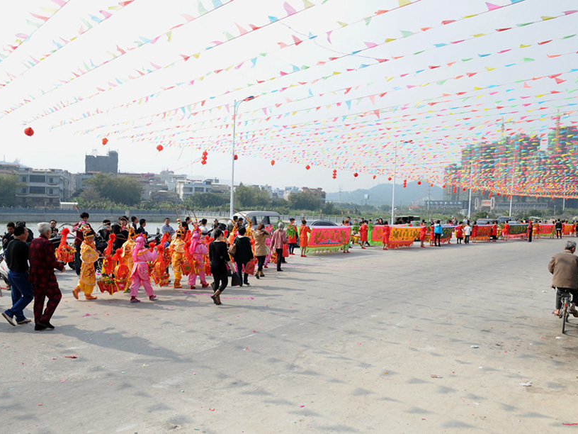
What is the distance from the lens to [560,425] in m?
4.14

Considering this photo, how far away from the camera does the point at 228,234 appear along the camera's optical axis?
46.6ft

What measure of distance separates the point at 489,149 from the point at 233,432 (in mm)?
30793

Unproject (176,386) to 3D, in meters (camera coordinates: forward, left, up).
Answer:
(4.80, 1.21, -1.81)

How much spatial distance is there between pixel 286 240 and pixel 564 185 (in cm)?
3998

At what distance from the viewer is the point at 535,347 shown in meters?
6.56

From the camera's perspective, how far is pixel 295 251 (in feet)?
69.0

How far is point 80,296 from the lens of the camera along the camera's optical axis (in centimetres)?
967

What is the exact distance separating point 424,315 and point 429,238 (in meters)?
20.2

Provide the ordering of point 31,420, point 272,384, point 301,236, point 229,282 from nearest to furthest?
point 31,420 → point 272,384 → point 229,282 → point 301,236

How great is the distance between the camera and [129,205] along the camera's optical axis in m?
73.7

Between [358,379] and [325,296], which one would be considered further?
[325,296]

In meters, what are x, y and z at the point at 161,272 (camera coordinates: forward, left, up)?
(10.51, 3.00, -1.31)

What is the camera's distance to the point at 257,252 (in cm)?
1277

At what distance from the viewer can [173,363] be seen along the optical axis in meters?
5.50

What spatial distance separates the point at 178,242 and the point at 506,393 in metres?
7.80

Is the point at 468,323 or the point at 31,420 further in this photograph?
the point at 468,323

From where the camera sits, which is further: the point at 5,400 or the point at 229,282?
the point at 229,282

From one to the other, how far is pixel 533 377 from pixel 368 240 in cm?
1970

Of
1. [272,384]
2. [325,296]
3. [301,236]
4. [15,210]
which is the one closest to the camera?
[272,384]

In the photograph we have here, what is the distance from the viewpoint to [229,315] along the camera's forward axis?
26.3 feet

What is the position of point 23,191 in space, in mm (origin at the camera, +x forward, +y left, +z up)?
(73272, 43752, 4237)

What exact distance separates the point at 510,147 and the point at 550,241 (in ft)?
27.4
